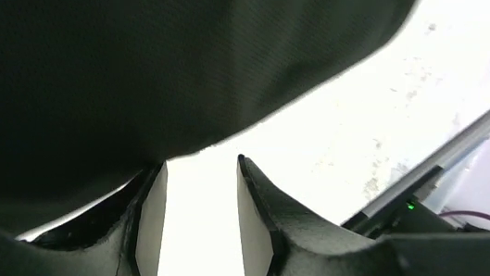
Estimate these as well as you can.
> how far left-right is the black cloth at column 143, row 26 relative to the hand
Just about 16 mm left.
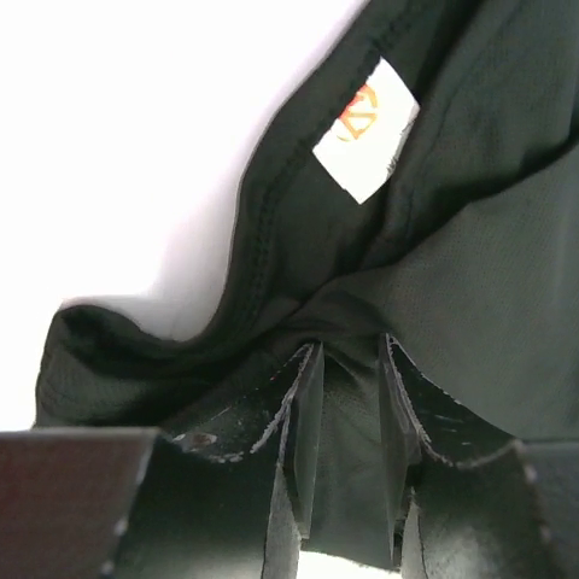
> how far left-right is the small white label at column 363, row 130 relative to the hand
Just about 5 mm right.
